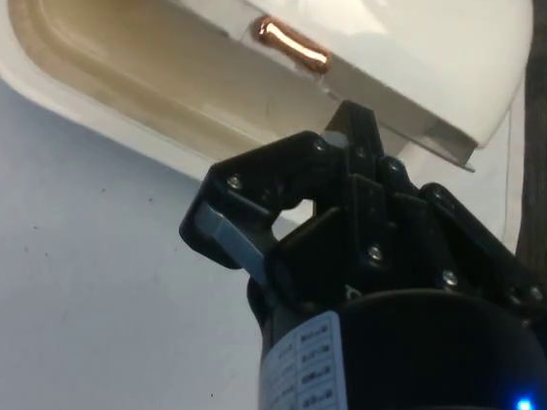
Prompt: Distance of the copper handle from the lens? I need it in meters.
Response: around 0.303 m

